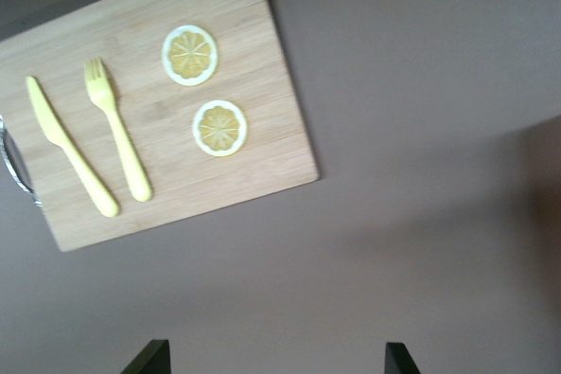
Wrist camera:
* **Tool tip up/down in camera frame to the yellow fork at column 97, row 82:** Up.
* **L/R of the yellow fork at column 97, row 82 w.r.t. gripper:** Left.
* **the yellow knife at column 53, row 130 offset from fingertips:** Left: 10.6 inches, up: 5.0 inches, forward: 10.3 inches.
